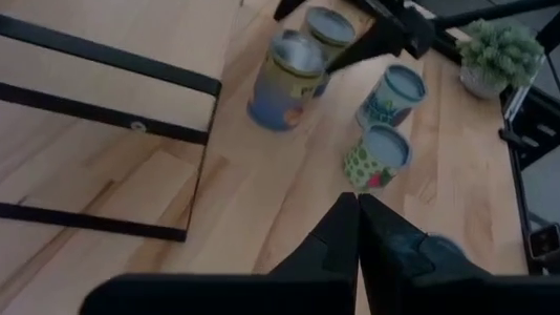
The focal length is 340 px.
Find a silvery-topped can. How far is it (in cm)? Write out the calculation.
Pixel: (396, 95)
Edge pixels: (373, 88), (408, 113)
Span in pixels = √((408 - 373)² + (113 - 88)²) = 43 px
Real span ≈ 5.7 cm
Depth = focal length · real span / span in pixels = 340 · 5.7 / 43 = 45.1 cm
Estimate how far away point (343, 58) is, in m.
0.330
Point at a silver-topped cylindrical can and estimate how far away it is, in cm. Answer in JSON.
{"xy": [294, 64], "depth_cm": 34.5}
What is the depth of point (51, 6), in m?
0.197
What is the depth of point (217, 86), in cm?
16.9
